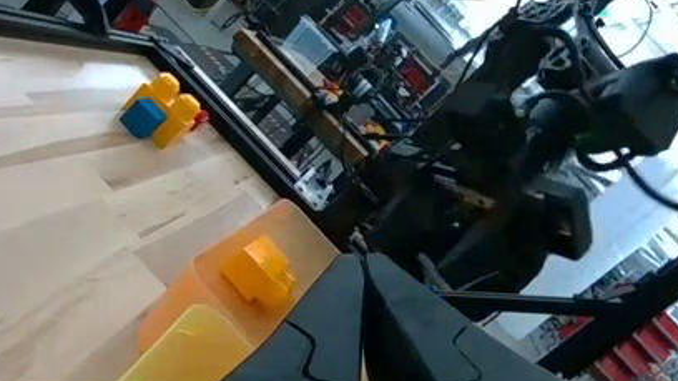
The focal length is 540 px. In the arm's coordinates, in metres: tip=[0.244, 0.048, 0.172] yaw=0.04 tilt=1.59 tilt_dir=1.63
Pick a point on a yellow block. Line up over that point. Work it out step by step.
Yellow block: pixel (200, 350)
Spot straight below the gripper: below the image
Gap right in the image ~ 0.033 m
Gap up in the image ~ 0.158 m
Image right, in the arm's axes = (cos(yaw), sin(yaw)) = (cos(0.04), sin(0.04)) = (0.999, 0.040)
Image up, in the arm's axes = (-sin(yaw), cos(yaw)) = (-0.040, 0.999)
Move = gap right * image right + gap up * image up = 0.033 * (0.999, 0.040) + 0.158 * (-0.040, 0.999) = (0.027, 0.159) m
Goal = tip + move = (0.244, 0.048) + (0.027, 0.159) = (0.271, 0.207) m
Length of the move = sqrt(0.027**2 + 0.159**2) = 0.161 m
Already lined up (within 0.02 m)? 0.161 >= 0.02, so no
